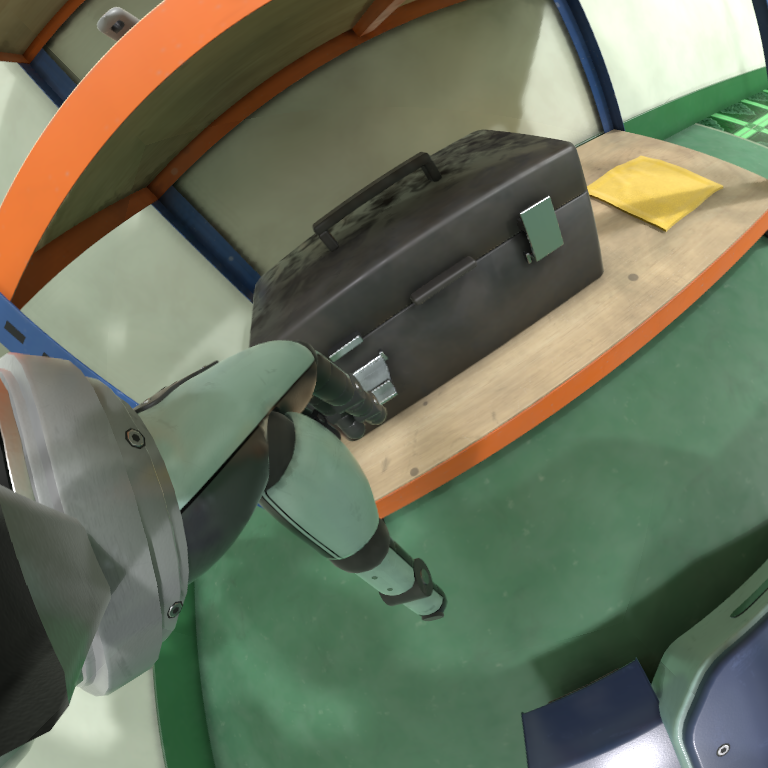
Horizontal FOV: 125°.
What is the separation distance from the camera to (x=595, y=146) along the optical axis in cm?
54.2

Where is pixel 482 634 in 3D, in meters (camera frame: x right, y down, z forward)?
(0.110, 0.278, 0.313)

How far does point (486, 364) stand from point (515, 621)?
29.8 cm

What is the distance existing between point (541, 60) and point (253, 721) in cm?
130.0

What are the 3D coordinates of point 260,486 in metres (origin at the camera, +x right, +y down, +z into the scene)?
(-0.028, 0.023, 0.074)

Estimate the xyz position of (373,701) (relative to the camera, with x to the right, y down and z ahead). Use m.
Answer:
(-0.013, 0.395, 0.313)

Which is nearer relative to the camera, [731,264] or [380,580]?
[380,580]

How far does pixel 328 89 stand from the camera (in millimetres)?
438

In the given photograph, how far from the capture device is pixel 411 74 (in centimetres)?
44.6

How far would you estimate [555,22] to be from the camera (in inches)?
15.01

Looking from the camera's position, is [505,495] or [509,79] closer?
[505,495]

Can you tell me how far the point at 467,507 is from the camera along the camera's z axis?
41.8 centimetres

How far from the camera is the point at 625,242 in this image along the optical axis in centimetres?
37.7

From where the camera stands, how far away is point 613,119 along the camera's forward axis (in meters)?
0.527

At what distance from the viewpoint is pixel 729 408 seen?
0.279 metres

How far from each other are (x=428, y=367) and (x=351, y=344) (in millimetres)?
102

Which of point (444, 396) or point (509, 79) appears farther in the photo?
point (509, 79)

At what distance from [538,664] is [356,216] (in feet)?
1.817

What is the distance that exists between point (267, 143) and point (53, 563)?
0.645 meters

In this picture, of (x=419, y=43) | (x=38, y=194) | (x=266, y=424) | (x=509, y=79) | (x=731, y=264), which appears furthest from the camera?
(x=509, y=79)

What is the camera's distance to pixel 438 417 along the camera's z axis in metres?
0.396

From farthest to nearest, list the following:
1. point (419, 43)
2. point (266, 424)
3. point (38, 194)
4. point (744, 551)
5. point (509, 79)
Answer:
point (509, 79), point (419, 43), point (744, 551), point (38, 194), point (266, 424)

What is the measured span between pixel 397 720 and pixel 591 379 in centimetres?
46.3
